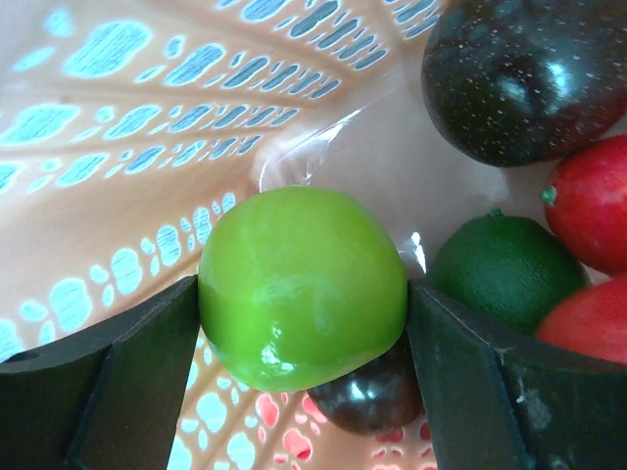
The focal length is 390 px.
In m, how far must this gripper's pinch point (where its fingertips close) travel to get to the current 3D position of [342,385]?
0.046

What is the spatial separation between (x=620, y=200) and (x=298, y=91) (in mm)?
109

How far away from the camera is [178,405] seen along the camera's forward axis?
0.388 ft

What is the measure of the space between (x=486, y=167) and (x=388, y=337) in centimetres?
9.4

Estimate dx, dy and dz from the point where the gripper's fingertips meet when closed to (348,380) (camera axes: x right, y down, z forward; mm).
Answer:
(19, 40, 8)

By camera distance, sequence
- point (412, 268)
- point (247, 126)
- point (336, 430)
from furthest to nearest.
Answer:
point (412, 268)
point (336, 430)
point (247, 126)

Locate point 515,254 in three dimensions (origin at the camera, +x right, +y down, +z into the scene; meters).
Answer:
(0.074, 0.005, 0.137)

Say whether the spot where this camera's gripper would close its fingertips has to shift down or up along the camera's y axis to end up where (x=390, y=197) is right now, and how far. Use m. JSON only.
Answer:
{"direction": "up", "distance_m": 0.039}

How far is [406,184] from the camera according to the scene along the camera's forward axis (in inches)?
7.30

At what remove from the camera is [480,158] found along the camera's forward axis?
0.135 meters

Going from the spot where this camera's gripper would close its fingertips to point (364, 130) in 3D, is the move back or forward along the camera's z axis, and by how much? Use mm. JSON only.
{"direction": "forward", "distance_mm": 33}

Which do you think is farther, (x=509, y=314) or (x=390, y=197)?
(x=390, y=197)

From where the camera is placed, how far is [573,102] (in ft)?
0.350

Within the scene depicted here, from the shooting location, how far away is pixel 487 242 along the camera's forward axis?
5.71 inches

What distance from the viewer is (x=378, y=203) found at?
0.634 feet

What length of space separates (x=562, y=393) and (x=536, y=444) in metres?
0.016

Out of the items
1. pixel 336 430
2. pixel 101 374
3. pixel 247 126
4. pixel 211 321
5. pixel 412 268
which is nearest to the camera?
pixel 101 374

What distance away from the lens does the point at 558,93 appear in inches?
4.18

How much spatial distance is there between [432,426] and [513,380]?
2.14 inches

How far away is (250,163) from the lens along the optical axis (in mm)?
191

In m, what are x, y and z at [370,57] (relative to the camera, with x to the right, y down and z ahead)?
(0.024, -0.070, 0.148)

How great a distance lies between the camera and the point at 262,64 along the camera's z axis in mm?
103

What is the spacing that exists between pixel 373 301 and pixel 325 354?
0.074 ft

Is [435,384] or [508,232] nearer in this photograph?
[435,384]

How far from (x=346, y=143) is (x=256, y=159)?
0.046m

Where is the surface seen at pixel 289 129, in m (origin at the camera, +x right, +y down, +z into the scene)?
(-0.009, -0.053, 0.184)

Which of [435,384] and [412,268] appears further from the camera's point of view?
[412,268]
